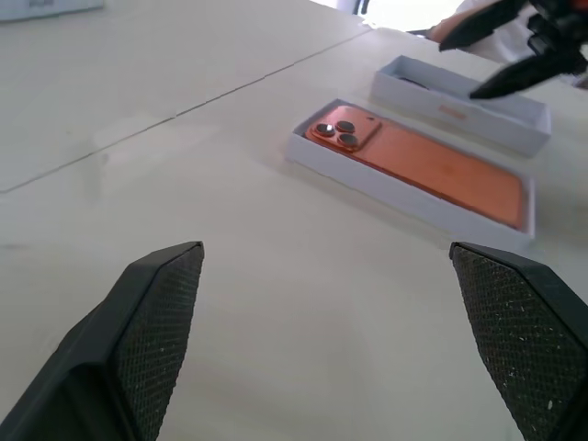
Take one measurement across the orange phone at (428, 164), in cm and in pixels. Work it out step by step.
Physical span: about 16.1 cm
Edge pixels: (320, 118), (523, 205)
Span in pixels = sqrt((523 - 320)^2 + (205 - 118)^2) = 221 px
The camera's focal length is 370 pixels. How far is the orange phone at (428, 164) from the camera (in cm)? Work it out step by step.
Depth = focal length * physical span / span in pixels = 370 * 16.1 / 221 = 27.0 cm
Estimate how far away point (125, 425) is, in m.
0.06
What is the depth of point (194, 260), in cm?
9.5
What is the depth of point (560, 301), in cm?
6.6
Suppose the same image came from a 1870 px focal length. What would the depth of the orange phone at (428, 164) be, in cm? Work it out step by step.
Depth = focal length * physical span / span in pixels = 1870 * 16.1 / 221 = 136.2 cm
